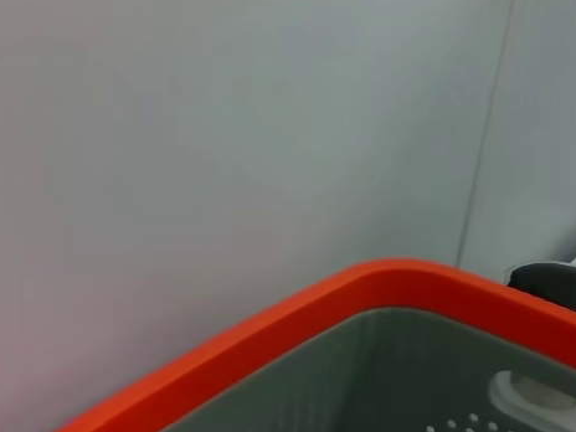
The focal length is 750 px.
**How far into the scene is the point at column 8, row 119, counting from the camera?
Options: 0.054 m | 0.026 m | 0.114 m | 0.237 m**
0.237 m

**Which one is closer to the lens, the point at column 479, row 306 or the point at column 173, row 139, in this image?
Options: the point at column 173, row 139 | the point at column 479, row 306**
the point at column 173, row 139

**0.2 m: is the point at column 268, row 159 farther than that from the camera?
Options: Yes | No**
Yes

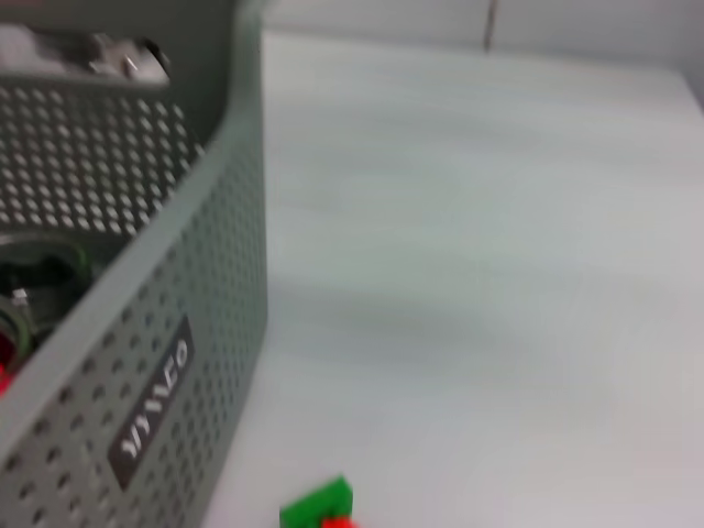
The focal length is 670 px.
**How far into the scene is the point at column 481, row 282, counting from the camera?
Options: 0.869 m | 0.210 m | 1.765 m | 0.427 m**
0.427 m

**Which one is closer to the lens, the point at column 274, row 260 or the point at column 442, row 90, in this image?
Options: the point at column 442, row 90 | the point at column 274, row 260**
the point at column 274, row 260

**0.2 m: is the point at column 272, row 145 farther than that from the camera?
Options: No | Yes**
Yes

